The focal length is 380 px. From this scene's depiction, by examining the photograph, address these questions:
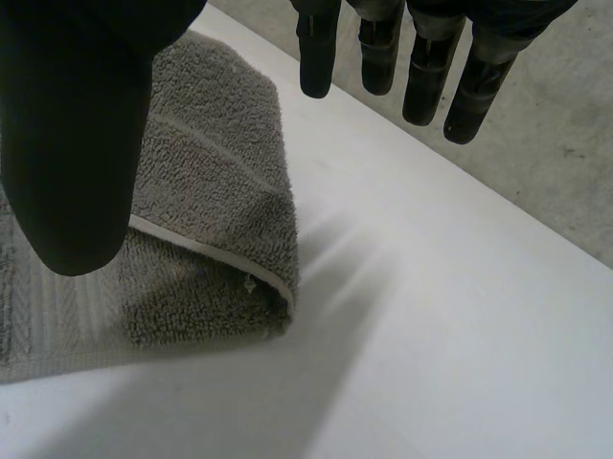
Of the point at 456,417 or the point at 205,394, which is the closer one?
the point at 205,394

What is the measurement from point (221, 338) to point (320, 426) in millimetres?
59

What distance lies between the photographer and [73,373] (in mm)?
139

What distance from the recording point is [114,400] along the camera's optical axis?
0.451ft

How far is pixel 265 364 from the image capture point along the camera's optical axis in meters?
0.18

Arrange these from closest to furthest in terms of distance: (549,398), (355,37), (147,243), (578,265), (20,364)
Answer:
(20,364)
(147,243)
(549,398)
(578,265)
(355,37)

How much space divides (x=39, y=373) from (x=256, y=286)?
98 millimetres

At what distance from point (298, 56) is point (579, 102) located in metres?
0.46

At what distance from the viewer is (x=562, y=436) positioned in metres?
0.22

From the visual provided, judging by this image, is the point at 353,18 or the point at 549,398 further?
the point at 353,18

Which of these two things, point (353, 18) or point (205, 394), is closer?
point (205, 394)

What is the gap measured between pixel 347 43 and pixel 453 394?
2.008 ft

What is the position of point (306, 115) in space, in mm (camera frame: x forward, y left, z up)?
(479, -5, 141)

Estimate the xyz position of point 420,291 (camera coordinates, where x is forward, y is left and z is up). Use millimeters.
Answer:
(277, -86, -48)

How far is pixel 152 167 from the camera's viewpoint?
0.700ft

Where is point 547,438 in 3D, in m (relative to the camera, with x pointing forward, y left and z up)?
(0.217, -0.142, -0.123)

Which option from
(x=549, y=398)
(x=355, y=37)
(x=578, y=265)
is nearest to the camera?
(x=549, y=398)

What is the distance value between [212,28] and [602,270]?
713mm

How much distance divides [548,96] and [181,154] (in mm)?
557

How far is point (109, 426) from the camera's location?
0.13m

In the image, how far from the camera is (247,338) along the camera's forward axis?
0.18 metres

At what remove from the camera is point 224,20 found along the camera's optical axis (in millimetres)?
707

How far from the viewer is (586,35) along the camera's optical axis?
1.656ft
